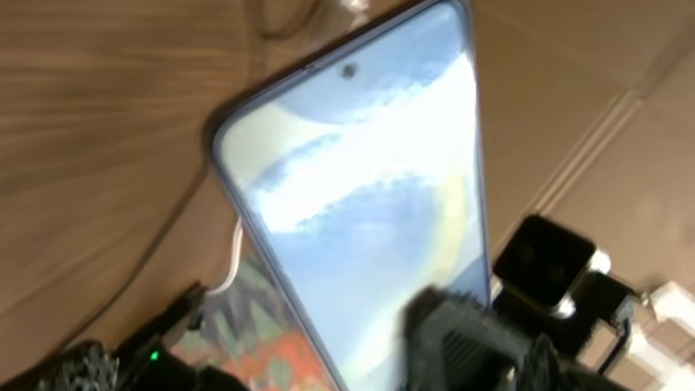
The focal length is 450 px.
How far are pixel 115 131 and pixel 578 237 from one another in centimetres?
27.6

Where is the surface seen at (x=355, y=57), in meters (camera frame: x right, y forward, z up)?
(0.002, 0.107, 0.032)

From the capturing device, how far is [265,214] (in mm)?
112

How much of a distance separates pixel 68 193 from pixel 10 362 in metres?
0.152

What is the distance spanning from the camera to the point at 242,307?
1.176 metres

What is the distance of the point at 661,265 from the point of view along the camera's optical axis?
2.887 ft

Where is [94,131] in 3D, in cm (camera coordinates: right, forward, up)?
(-15.2, 26.3, 3.9)

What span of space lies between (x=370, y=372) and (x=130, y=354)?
441 millimetres

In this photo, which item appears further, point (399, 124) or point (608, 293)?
point (608, 293)

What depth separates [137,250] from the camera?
40.6cm

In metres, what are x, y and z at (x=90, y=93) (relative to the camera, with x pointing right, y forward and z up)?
(-0.143, 0.243, 0.057)

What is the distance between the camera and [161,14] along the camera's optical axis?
0.261 metres

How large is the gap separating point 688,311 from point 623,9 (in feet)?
1.894

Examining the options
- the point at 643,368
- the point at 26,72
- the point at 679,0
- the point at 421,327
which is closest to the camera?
the point at 421,327

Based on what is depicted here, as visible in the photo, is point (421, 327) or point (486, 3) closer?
point (421, 327)

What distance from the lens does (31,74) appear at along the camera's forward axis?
20.1 centimetres

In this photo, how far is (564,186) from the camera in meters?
0.883

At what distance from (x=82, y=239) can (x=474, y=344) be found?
0.911 feet

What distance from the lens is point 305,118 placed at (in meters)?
0.107

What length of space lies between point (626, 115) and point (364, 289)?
0.854 m

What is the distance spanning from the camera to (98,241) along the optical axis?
337mm

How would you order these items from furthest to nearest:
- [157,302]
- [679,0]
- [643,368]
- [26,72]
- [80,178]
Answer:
[643,368]
[679,0]
[157,302]
[80,178]
[26,72]

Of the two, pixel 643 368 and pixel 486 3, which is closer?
pixel 486 3
